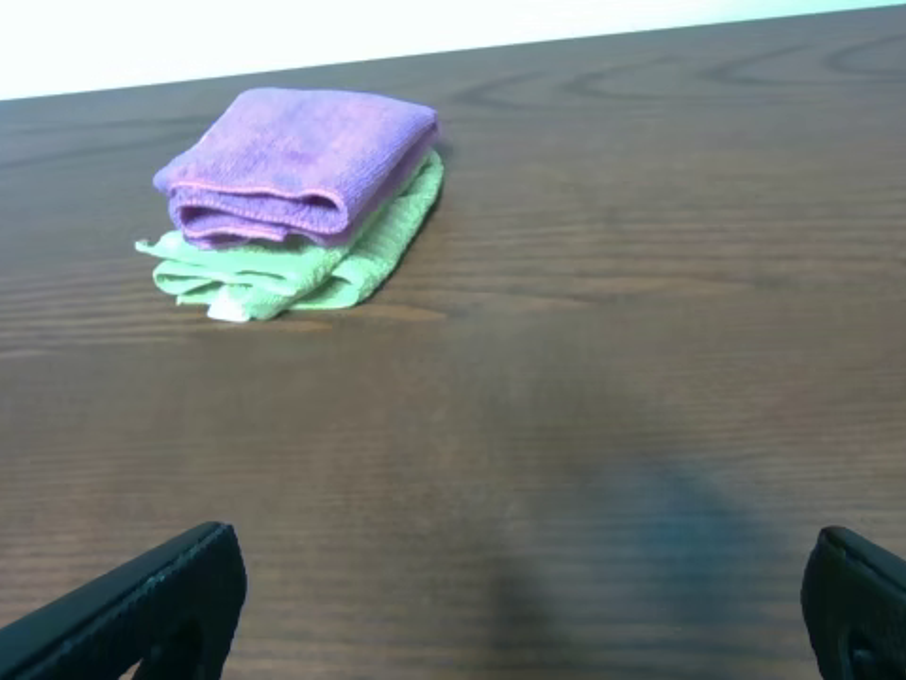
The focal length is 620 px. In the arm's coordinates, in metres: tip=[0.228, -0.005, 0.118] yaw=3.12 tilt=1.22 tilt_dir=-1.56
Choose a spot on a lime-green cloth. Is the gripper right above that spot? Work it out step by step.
Lime-green cloth: at (255, 280)
Where the gripper would land: below the picture
Gap right in the picture ≈ -0.142 m
Gap up in the picture ≈ 0.194 m
Picture right, in the arm's axes = (cos(yaw), sin(yaw)) = (cos(3.12), sin(3.12)) = (-1.000, 0.022)
Picture up, in the arm's axes = (-sin(yaw), cos(yaw)) = (-0.022, -1.000)
Move = gap right * picture right + gap up * picture up = -0.142 * (-1.000, 0.022) + 0.194 * (-0.022, -1.000) = (0.138, -0.197) m
Target = tip + move = (0.228, -0.005) + (0.138, -0.197) = (0.366, -0.202) m
Length of the move = sqrt(0.138^2 + (-0.197)^2) = 0.241 m
Lined up (within 0.02 m)? 0.241 >= 0.02, so no
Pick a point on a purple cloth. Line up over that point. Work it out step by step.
Purple cloth: at (306, 157)
Where the gripper would land: below the picture
Gap right in the picture ≈ -0.112 m
Gap up in the picture ≈ 0.239 m
Picture right, in the arm's axes = (cos(yaw), sin(yaw)) = (cos(3.12), sin(3.12)) = (-1.000, 0.022)
Picture up, in the arm's axes = (-sin(yaw), cos(yaw)) = (-0.022, -1.000)
Move = gap right * picture right + gap up * picture up = -0.112 * (-1.000, 0.022) + 0.239 * (-0.022, -1.000) = (0.107, -0.241) m
Target = tip + move = (0.228, -0.005) + (0.107, -0.241) = (0.335, -0.246) m
Length of the move = sqrt(0.107^2 + (-0.241)^2) = 0.264 m
Lined up already (within 0.02 m)? 0.264 >= 0.02, so no
